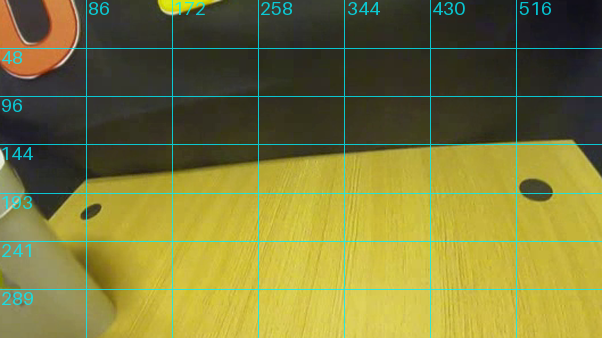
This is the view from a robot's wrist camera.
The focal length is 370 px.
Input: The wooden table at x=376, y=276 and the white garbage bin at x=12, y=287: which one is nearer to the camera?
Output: The white garbage bin
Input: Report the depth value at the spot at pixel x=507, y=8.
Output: 44.4 cm
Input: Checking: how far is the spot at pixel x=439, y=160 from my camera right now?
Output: 61.2 cm
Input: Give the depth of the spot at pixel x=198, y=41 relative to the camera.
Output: 56.0 cm
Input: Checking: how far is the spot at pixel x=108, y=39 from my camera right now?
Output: 56.0 cm
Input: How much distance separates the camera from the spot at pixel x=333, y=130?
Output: 65.5 cm
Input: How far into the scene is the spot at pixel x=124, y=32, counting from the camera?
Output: 55.2 cm
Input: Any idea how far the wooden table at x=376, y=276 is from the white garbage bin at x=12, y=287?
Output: 43.9 cm
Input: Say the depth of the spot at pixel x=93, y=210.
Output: 71.2 cm
